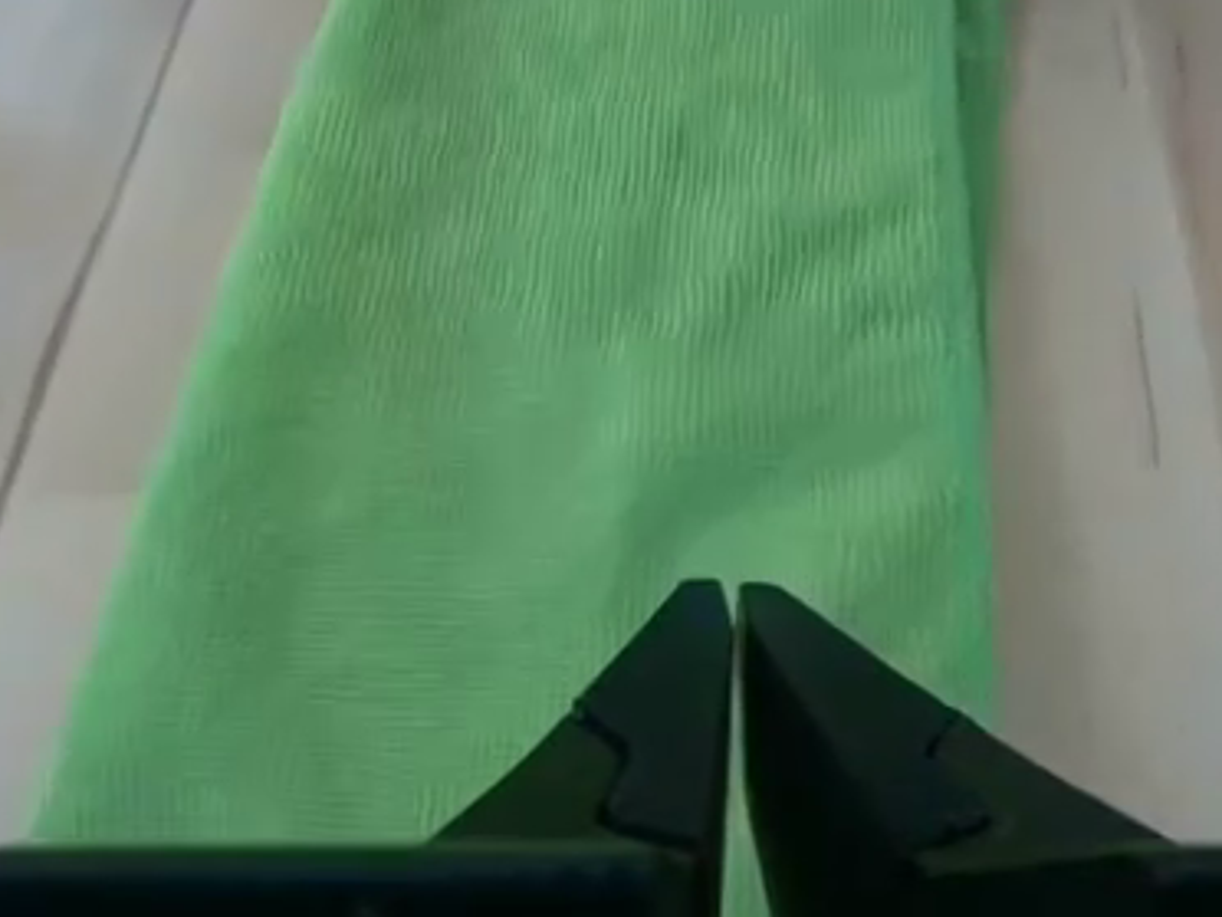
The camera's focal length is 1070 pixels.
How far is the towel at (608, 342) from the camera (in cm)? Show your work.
Physical size ≈ 14.4 cm
Opposite edges: (205, 335), (980, 350)
Size in the image = √((980 - 205)² + (350 - 335)²) = 775 px
Depth = focal length · physical size / size in the image = 1070 · 14.4 / 775 = 19.9 cm
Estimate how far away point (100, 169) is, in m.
0.237
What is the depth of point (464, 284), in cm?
20.4
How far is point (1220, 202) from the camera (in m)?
0.207
